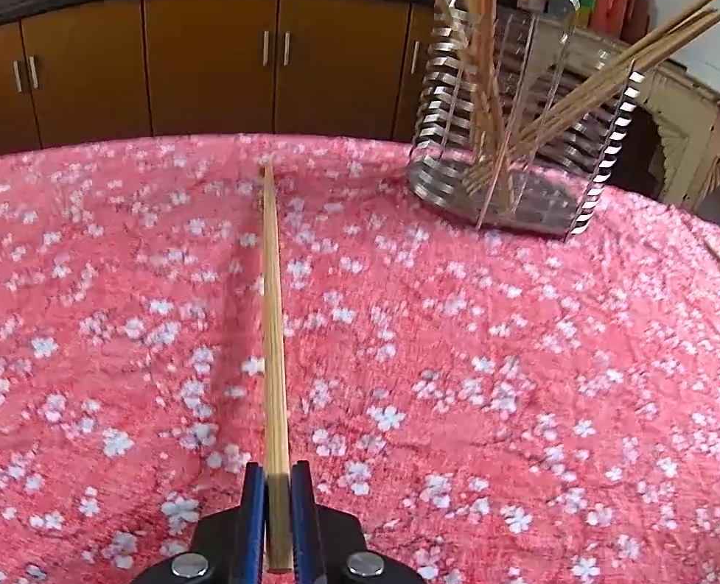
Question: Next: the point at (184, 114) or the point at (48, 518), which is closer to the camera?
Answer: The point at (48, 518)

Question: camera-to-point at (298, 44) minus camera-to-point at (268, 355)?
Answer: Approximately 0.987 meters

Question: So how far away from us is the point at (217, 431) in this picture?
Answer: Approximately 0.140 meters

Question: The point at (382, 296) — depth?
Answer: Approximately 0.208 meters

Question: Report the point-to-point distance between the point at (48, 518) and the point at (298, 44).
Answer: Approximately 1.288 meters

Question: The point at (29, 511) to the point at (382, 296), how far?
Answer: Approximately 0.167 meters

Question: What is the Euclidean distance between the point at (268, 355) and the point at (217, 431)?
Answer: Approximately 0.031 meters

